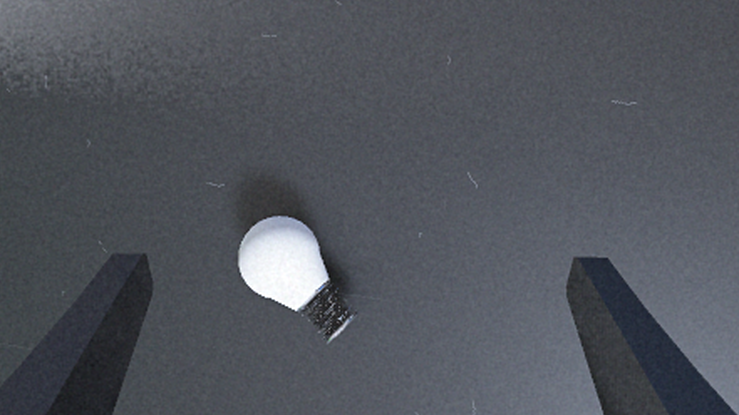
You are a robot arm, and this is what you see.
(1) Are my fingertips within 1.9 in of the bulb? Yes or no?
Solution: no
(2) i need the depth for the point at x=118, y=213
Report lengths in inches. Roughly is fine. Reply in plain English.
Solution: Along the camera's viewing axis, the point at x=118, y=213 is 10 in out.
(3) The point at x=118, y=213 sits on which side of the fingers, left or right? Reply in plain English.
Solution: To bring the tool in line with the point at x=118, y=213, nudge it left.
